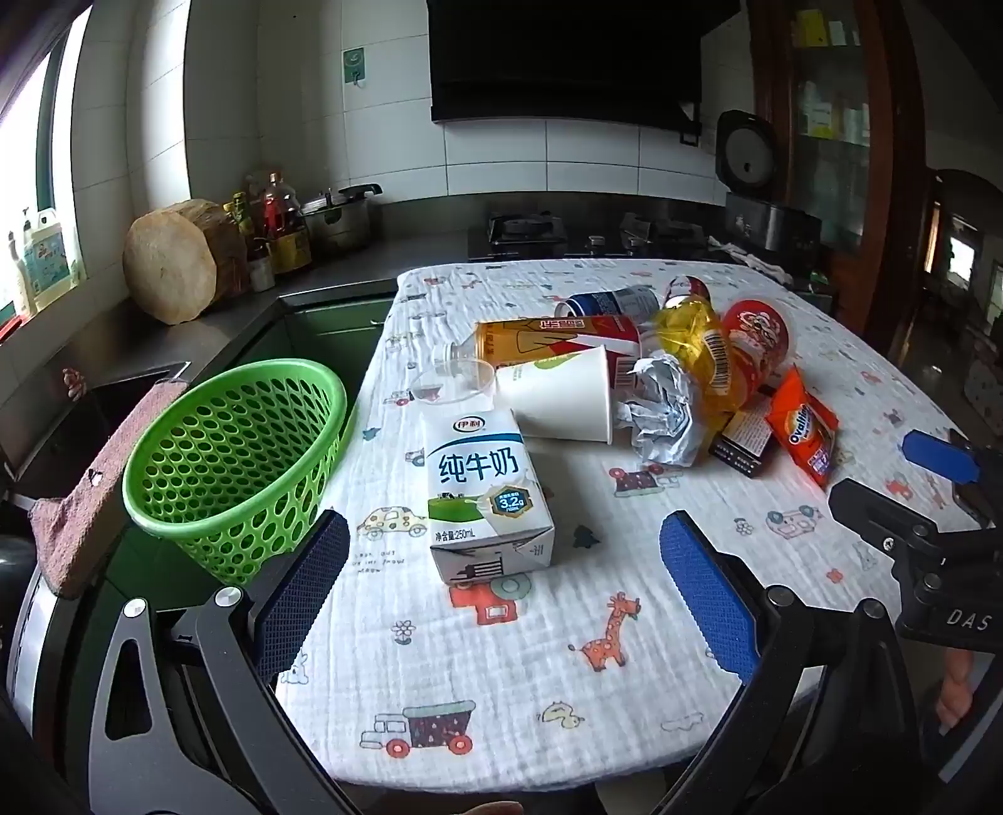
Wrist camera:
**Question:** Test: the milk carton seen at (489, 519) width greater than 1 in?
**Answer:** Yes

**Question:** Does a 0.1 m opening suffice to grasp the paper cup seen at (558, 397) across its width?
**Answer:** Yes

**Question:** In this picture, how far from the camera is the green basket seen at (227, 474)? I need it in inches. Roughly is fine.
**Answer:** In camera coordinates, the green basket seen at (227, 474) has a depth of 16 in.

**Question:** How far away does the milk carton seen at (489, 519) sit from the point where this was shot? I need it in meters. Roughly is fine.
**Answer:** The milk carton seen at (489, 519) appears at a camera distance of 0.19 m.

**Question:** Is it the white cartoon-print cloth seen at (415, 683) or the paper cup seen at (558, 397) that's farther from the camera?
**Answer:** Measured from the camera, the farther of the white cartoon-print cloth seen at (415, 683) and the paper cup seen at (558, 397) is the paper cup.

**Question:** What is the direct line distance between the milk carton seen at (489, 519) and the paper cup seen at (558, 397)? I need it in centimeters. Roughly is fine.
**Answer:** The paper cup seen at (558, 397) lies at a distance from the milk carton seen at (489, 519) of about 11 cm.

